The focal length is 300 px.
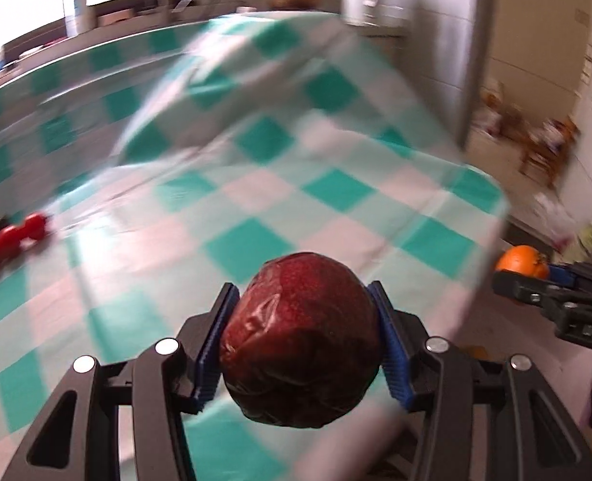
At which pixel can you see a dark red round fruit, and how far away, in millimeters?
[300,342], 72 millimeters

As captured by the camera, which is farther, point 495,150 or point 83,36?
point 495,150

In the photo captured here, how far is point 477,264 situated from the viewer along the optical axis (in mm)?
216

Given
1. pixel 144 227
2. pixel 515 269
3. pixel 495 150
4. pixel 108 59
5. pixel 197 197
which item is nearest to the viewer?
pixel 515 269

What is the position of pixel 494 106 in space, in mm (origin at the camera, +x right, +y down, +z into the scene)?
(1822, -1193, 2066)

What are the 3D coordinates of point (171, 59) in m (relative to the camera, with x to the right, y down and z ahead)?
(-0.216, -0.302, 0.404)

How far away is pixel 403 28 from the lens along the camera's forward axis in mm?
949

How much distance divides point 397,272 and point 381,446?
126 mm

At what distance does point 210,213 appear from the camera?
264mm

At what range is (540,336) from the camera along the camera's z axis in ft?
1.246

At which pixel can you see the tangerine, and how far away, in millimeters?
(522,263), 167 millimeters

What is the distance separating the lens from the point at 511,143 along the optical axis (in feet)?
6.711

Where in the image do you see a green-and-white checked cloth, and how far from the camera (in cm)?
(257, 188), 29.0 cm

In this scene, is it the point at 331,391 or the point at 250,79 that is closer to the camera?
the point at 331,391

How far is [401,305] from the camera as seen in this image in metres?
0.193

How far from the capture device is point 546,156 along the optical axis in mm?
1559

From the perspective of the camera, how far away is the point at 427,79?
1042 millimetres

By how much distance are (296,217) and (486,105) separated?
9.303 ft

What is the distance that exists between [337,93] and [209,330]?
1.132ft

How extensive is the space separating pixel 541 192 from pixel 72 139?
2.336 metres
